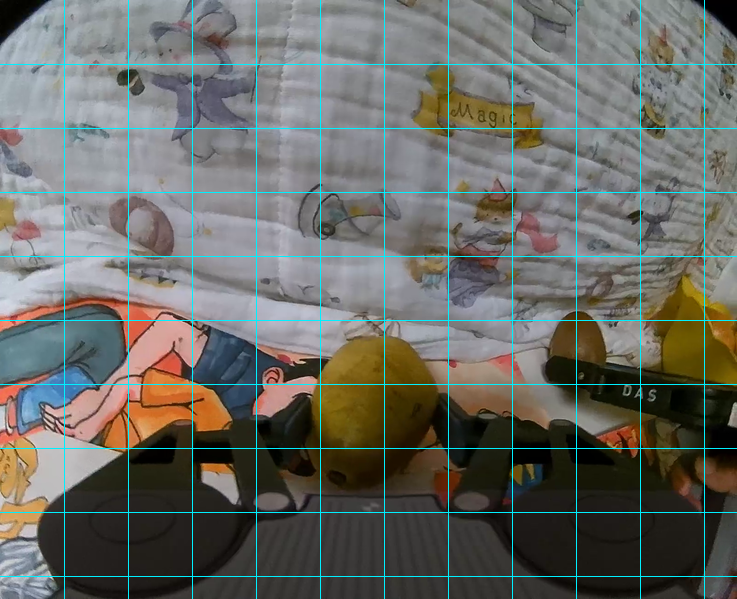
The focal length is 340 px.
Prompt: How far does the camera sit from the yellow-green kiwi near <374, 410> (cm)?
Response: 12.9 centimeters.

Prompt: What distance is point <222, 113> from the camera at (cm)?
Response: 11.3 centimeters.

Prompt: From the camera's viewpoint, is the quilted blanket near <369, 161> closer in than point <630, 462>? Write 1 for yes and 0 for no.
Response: 0

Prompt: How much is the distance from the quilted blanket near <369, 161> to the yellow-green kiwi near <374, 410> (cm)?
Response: 10.5 centimeters.

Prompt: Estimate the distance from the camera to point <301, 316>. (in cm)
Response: 17.9 centimeters.

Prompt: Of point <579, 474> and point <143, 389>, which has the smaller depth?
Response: Point <579, 474>.

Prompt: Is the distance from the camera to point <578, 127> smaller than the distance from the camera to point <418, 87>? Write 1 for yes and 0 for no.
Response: 0

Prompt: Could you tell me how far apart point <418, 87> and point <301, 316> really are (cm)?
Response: 12.7 centimeters.

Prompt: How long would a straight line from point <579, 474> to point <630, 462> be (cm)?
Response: 1.7 centimeters.

